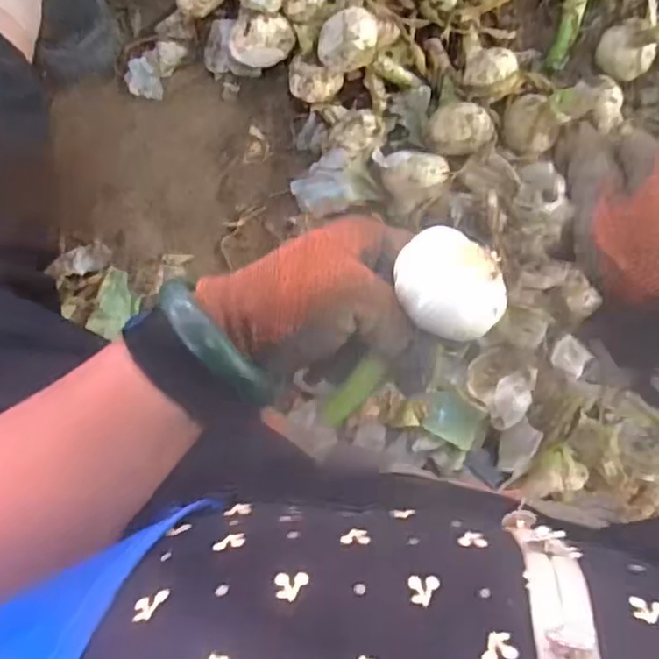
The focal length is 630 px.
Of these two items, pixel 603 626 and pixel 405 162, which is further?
pixel 405 162

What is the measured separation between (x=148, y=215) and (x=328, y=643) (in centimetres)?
48.4

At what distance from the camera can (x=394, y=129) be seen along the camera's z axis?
0.561 m

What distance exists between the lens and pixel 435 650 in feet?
0.527

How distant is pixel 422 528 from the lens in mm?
203

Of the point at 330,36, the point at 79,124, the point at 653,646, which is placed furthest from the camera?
the point at 79,124

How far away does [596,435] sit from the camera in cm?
55.2

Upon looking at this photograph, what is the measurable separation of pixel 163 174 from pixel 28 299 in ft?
0.802

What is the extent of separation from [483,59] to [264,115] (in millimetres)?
199

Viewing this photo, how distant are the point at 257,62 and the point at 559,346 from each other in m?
0.355

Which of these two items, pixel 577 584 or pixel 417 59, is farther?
pixel 417 59

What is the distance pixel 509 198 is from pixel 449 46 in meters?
0.148

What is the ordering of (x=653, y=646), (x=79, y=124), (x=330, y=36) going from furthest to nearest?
(x=79, y=124), (x=330, y=36), (x=653, y=646)

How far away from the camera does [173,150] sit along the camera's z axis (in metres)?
0.571

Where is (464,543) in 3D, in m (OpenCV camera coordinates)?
(0.041, 0.065, 0.194)

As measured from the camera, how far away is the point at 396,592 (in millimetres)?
172

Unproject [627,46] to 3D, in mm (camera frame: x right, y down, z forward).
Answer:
(251, -239, 528)

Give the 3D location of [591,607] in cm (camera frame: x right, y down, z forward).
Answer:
(6.9, 7.3, 17.0)

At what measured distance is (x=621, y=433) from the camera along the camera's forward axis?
1.925ft

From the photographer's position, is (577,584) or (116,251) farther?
(116,251)

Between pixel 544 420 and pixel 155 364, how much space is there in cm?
35.3

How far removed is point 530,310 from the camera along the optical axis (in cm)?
53.0

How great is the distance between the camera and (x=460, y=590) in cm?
17.6
